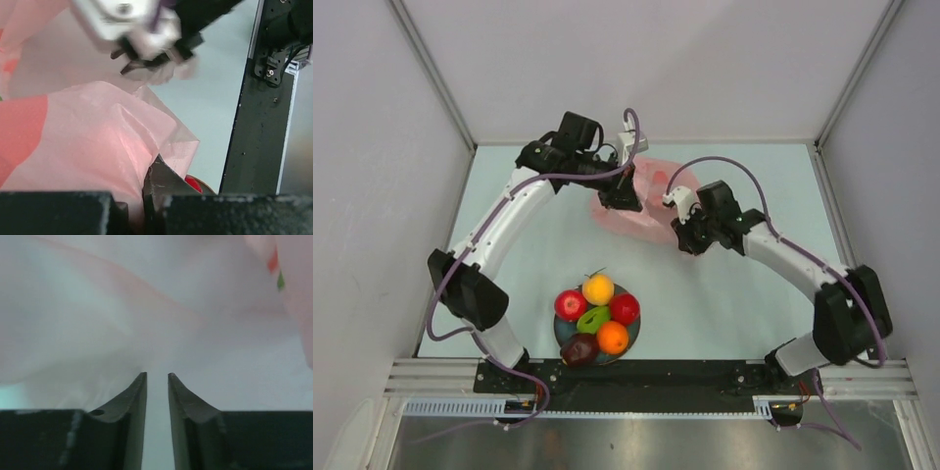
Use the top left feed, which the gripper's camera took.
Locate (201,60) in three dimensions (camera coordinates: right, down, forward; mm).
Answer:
(82, -105, 492)

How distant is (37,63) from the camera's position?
380 millimetres

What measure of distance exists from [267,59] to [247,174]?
9.01 inches

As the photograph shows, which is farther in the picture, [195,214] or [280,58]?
[280,58]

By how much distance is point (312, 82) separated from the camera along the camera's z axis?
1.931 ft

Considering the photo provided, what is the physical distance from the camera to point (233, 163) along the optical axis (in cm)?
49.3

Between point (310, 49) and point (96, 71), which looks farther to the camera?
point (310, 49)

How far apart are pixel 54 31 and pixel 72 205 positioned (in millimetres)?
409

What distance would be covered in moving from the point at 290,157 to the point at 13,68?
1.720 feet

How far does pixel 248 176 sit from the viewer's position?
501mm

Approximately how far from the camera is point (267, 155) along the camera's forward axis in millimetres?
522

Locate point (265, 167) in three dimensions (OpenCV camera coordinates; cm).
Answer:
(20.7, 9.5, 51.7)

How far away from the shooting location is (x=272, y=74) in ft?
1.763

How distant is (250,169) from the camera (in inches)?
19.86

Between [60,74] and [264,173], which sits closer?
[60,74]

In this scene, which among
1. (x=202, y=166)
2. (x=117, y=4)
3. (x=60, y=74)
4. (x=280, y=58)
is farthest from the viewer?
(x=280, y=58)

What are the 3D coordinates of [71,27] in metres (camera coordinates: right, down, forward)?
(-0.129, -0.138, 0.399)

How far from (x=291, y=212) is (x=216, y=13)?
0.210 metres

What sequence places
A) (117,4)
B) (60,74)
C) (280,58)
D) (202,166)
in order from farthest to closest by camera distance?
(280,58), (202,166), (60,74), (117,4)

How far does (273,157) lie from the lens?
1.730 feet

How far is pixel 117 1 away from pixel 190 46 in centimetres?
9.6

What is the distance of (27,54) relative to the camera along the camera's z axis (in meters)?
0.376

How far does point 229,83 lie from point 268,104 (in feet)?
0.315
